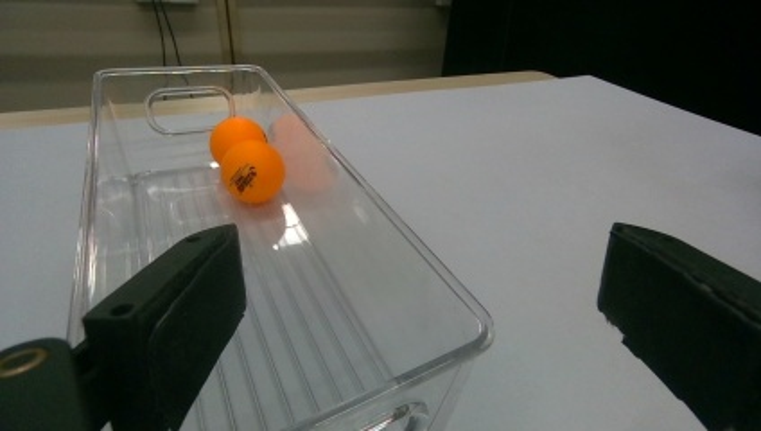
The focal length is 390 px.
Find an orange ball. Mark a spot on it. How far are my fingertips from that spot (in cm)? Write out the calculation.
Where the fingertips would meet: pixel (414, 241), depth ≈ 11.4 cm
Orange ball: pixel (252, 166), depth ≈ 24.0 cm
Forward = object depth - fingertip depth = 24.0 - 11.4 = 12.6 cm
Right of the fingertips ≈ -8.9 cm
Down from the fingertips ≈ -3.8 cm
Distance = sqrt(forward^2 + right^2 + down^2) = sqrt(12.6^2 + (-8.9)^2 + (-3.8)^2) = 15.9 cm
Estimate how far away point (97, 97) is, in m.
0.210
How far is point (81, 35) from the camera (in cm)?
114.8
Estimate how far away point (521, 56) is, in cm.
125.9
